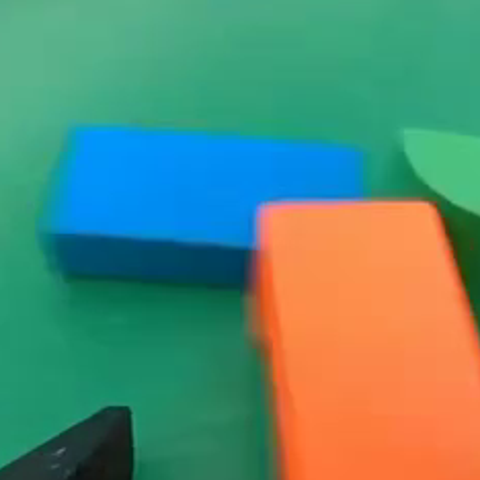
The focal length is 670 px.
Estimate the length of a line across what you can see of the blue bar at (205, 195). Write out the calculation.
Real span ≈ 3.3 cm
Endpoints: (199, 283), (210, 133)
Span in pixels = √((210 − 199)² + (283 − 133)²) = 150 px
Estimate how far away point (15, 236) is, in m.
0.14
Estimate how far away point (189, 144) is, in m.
0.14
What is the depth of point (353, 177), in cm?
13.5
